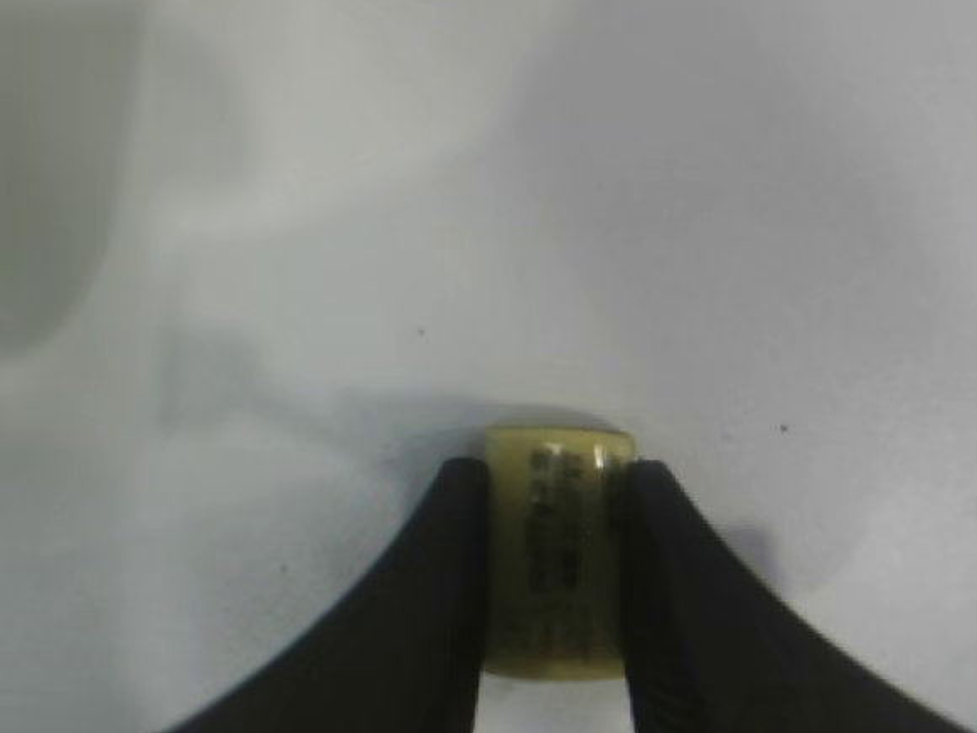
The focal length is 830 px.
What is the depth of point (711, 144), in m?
0.127
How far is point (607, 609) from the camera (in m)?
0.107
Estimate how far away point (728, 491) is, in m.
0.125
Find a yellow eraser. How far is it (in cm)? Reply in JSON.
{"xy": [556, 477], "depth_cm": 11.0}
